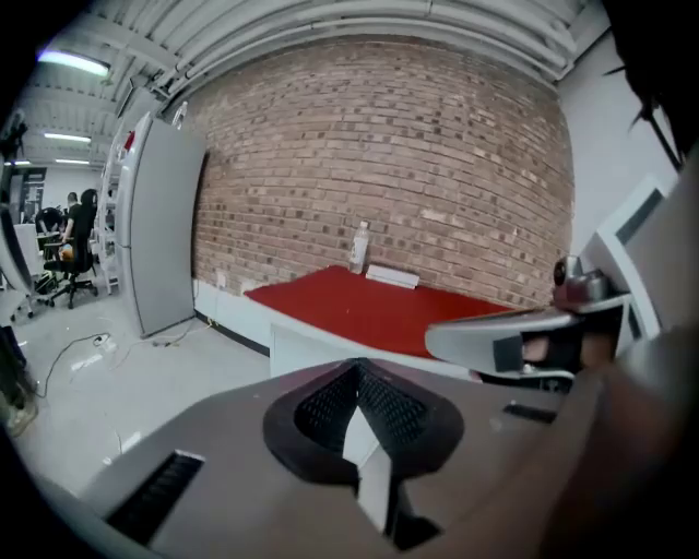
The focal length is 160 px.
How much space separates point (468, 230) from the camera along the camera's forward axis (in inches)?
27.82

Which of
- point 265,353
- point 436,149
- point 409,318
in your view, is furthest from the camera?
point 265,353

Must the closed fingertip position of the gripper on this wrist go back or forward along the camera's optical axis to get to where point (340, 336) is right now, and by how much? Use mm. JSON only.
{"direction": "forward", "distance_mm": 123}

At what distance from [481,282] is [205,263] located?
188.7 cm

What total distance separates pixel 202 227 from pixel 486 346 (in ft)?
5.403

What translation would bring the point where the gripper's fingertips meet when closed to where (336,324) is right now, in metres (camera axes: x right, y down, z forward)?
(-0.032, 0.022, 0.154)

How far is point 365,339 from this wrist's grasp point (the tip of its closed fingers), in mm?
133

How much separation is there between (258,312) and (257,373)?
405 mm

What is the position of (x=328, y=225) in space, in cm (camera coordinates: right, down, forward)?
(-12.3, -28.1, 83.6)

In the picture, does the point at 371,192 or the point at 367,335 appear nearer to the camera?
the point at 367,335

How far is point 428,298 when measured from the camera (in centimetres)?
55.1

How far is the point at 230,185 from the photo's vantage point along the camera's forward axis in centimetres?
90.3

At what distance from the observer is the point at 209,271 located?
1083mm

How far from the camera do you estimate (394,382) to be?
77mm

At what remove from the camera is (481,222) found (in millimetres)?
683

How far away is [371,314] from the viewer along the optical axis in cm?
32.8

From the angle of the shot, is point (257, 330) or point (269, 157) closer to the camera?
point (269, 157)

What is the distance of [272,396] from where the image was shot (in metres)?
0.061

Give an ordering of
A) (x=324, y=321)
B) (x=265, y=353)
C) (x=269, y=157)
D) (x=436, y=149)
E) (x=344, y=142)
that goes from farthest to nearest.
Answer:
1. (x=265, y=353)
2. (x=269, y=157)
3. (x=344, y=142)
4. (x=436, y=149)
5. (x=324, y=321)

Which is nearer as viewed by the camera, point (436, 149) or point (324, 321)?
point (324, 321)

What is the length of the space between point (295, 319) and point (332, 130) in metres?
0.998

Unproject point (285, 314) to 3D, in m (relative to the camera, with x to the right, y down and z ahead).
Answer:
(-0.109, 0.059, 0.258)

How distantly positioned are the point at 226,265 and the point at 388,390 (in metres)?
1.337

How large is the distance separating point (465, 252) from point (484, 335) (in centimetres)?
81.0

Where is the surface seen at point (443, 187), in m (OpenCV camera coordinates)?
(0.450, -0.450, 0.688)

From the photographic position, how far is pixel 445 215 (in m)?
0.716

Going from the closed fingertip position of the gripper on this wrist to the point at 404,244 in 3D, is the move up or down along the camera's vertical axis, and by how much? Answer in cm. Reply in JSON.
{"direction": "up", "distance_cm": 22.6}
